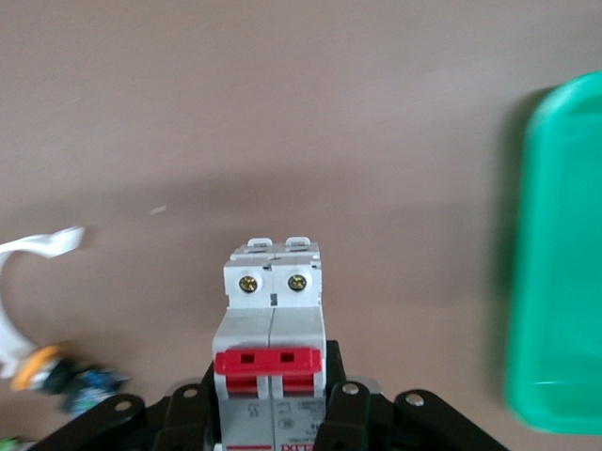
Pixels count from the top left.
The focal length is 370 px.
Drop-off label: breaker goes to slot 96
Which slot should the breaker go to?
The breaker should go to slot 96.
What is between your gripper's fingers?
A two-pole circuit breaker is between my gripper's fingers.
Which is further off, the point at (400, 78) or the point at (390, 350)?
the point at (390, 350)
What is the distance between the camera and the point at (477, 217)?
275 mm
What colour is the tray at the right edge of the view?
Green
Which sits closer to the camera, the point at (576, 54) or the breaker @ (271, 352), in this frame?
the breaker @ (271, 352)
What's the 3D distance the breaker @ (271, 352) to the point at (400, 78)?
219 mm
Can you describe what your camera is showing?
My black gripper is at a white circuit breaker with a red switch, above a plain brownish surface with a green tray on the right and a curved white object on the left.
